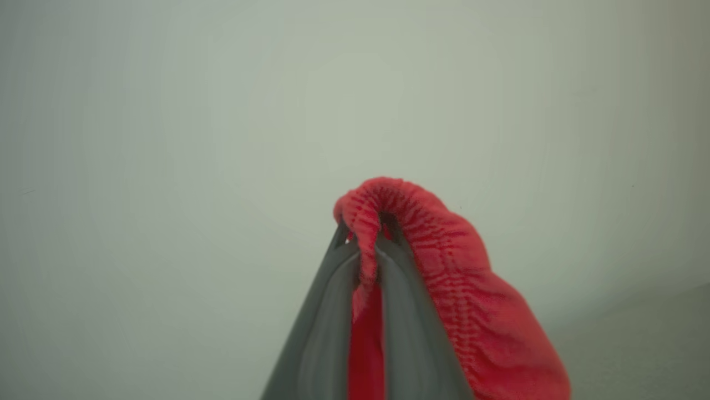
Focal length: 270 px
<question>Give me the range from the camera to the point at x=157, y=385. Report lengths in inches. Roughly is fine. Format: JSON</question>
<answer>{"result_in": 28}</answer>
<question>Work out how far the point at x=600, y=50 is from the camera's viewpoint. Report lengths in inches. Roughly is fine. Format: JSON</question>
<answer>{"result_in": 23}</answer>
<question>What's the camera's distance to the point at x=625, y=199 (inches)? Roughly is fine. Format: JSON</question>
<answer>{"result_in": 27}</answer>
